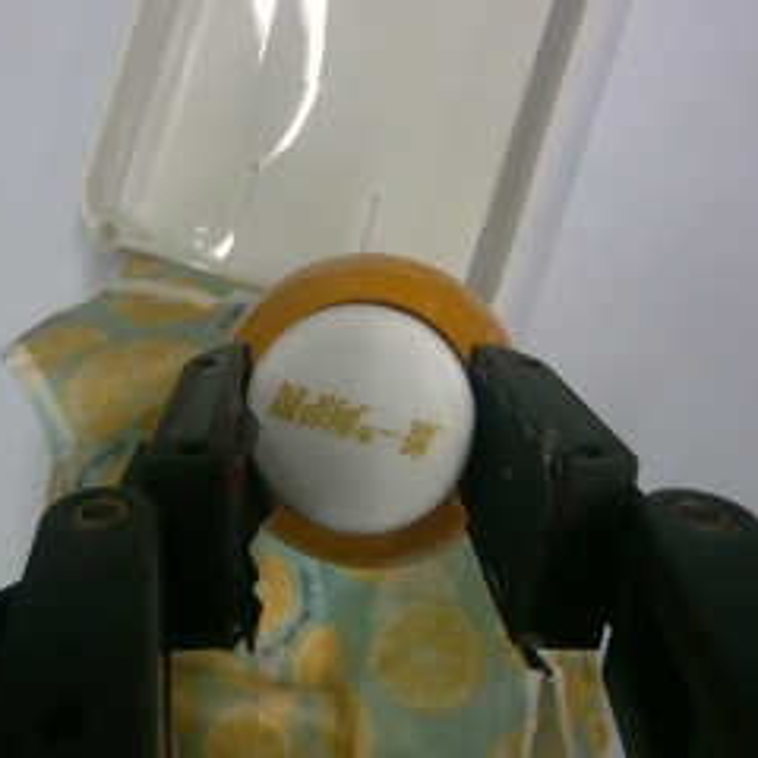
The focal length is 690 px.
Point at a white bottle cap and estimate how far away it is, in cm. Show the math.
Pixel: (358, 383)
Edges: (361, 307), (361, 532)
Apparent size = 532 - 307 = 225 px
Actual size ≈ 3.1 cm
Depth = focal length * actual size / apparent size = 690 * 3.1 / 225 = 9.5 cm
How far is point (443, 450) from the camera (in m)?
0.093
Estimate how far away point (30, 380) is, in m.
0.213
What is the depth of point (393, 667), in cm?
29.4
